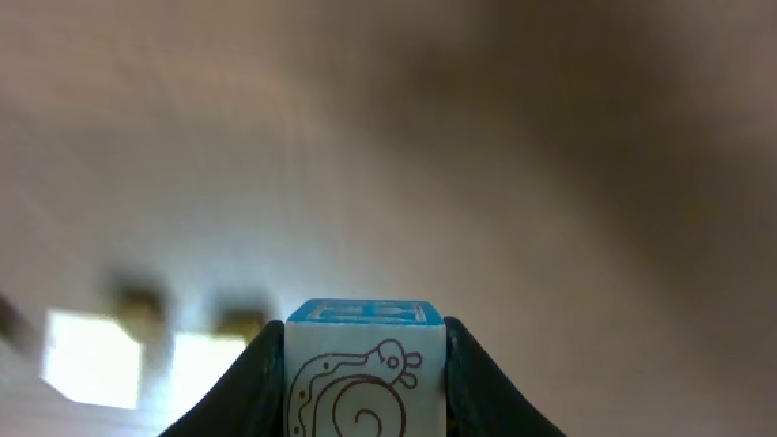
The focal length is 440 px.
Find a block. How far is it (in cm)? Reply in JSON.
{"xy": [365, 346], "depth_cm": 8.0}
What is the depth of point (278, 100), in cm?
22.0
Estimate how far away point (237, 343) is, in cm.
21.9
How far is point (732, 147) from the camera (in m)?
0.227
